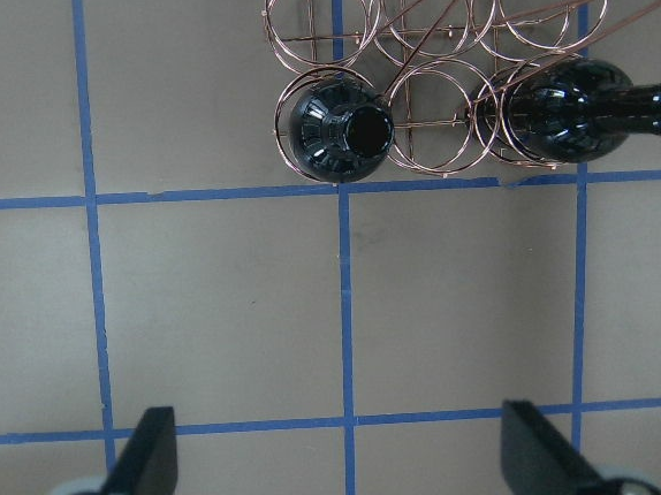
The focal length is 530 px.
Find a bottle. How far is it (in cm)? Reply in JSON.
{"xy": [342, 127], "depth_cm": 26.7}
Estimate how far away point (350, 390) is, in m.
0.54
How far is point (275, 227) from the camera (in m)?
0.52
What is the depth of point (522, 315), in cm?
54.1
